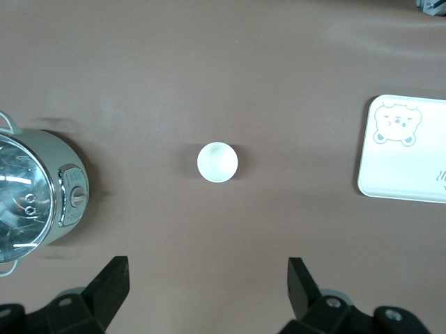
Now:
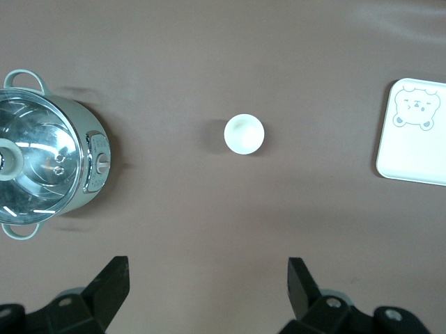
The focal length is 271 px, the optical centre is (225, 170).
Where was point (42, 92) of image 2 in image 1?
[10, 130]
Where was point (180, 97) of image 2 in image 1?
[155, 123]
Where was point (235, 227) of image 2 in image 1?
[216, 250]
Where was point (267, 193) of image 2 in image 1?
[247, 216]
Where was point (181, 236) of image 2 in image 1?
[164, 261]
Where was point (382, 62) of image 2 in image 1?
[360, 78]
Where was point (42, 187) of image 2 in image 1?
[22, 220]
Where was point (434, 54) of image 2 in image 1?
[413, 68]
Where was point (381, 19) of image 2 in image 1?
[357, 35]
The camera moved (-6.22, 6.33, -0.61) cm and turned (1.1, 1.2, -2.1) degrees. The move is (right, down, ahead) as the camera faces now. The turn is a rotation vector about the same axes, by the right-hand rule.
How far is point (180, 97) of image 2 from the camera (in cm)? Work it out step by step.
Match in image 1: (155, 123)
Lens distortion: small
With the camera's turn undone = (155, 123) rotated by (-1.1, -1.2, 2.1) degrees = (151, 125)
Parallax in x = 151 - 180 = -29 px
Pixels from centre = 151 - 225 = -74 px
Depth = (focal length · move right - pixels from centre · move ahead) / parallax = (271 · (-6.22) - (-74) · (-0.61)) / (-29) = (-1685.62 - 45.14) / (-29) = -1730.76 / (-29) = 59.7 cm
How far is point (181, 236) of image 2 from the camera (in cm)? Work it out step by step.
Match in image 1: (164, 261)
Lens distortion: small
With the camera's turn undone = (164, 261) rotated by (-1.1, -1.2, 2.1) degrees = (154, 265)
Parallax in y = 265 - 236 = 29 px
Pixels from centre = 265 - 170 = 95 px
Depth = (focal length · move down - pixels from centre · move ahead) / parallax = (271 · 6.33 - 95 · (-0.61)) / 29 = (1715.43 - (-57.95)) / 29 = 1773.38 / 29 = 61.2 cm
